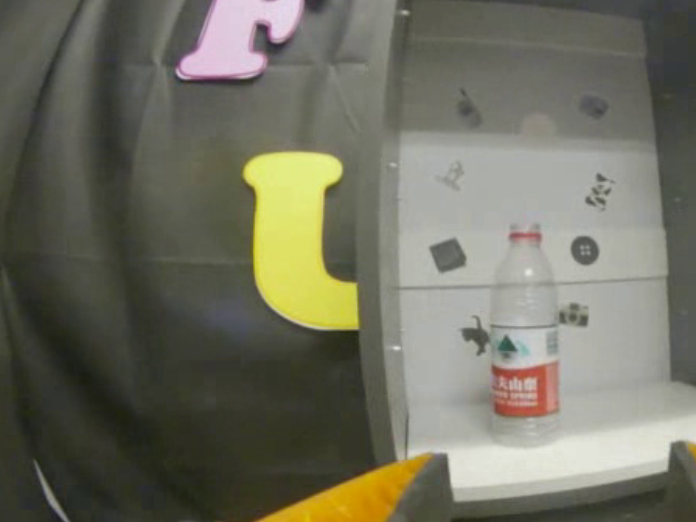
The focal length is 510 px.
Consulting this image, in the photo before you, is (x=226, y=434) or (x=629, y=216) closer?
(x=629, y=216)

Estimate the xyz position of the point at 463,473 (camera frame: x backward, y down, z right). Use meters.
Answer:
(-0.417, 0.224, 0.087)

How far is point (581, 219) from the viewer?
653 mm

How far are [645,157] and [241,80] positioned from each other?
788 millimetres

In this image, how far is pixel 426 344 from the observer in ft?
2.197

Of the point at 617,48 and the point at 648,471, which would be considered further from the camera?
the point at 617,48

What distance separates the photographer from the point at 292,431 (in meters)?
0.836

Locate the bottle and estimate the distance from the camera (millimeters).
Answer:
(524, 334), 459 millimeters

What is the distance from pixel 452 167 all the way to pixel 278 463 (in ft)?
2.150

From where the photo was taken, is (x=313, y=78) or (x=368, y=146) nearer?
(x=368, y=146)

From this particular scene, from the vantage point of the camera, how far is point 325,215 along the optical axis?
85.9 cm

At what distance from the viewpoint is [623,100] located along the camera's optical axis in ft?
2.172

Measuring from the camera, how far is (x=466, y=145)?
27.11 inches

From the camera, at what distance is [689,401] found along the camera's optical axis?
0.489 metres

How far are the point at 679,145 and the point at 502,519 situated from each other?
69.8 centimetres

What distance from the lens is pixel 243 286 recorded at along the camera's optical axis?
85.8cm

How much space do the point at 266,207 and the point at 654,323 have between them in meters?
0.673

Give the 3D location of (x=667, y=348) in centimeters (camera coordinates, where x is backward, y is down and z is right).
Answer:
(-62.1, 16.6, 46.0)
